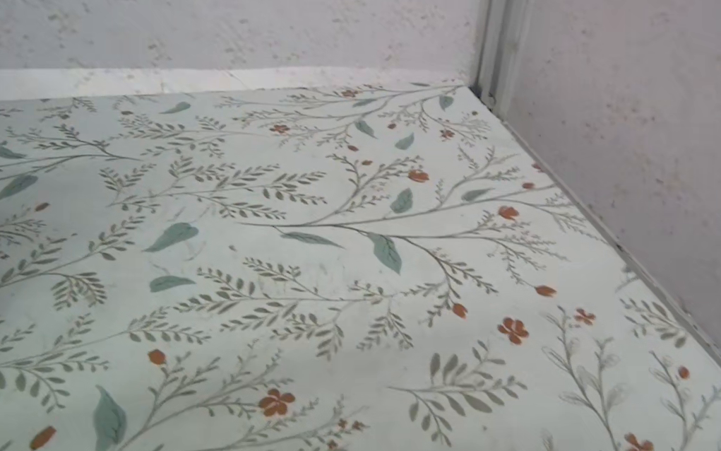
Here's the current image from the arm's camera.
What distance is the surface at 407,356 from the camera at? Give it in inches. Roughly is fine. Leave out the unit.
9
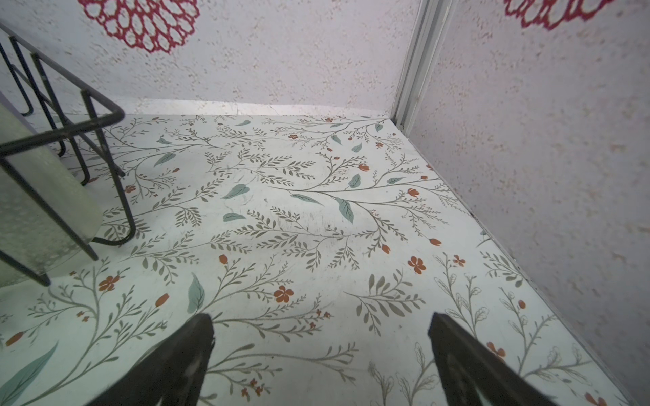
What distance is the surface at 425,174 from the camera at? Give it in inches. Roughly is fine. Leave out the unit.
13
